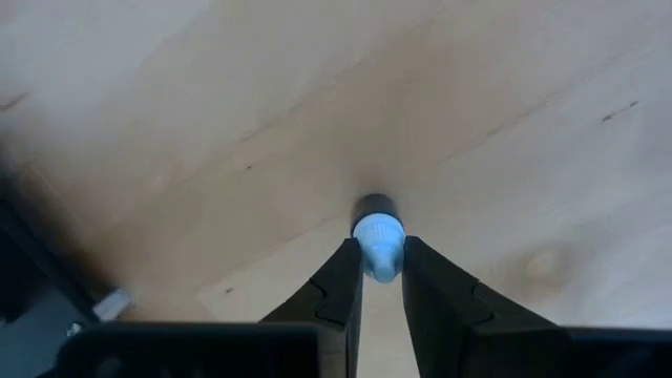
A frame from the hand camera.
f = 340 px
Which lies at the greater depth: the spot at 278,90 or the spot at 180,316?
The spot at 180,316, it's more distant.

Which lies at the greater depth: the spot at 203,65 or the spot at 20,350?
The spot at 20,350, it's more distant.

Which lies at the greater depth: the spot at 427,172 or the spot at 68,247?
The spot at 68,247, it's more distant.

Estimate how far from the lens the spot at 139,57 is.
It's roughly 13.2 cm from the lens.

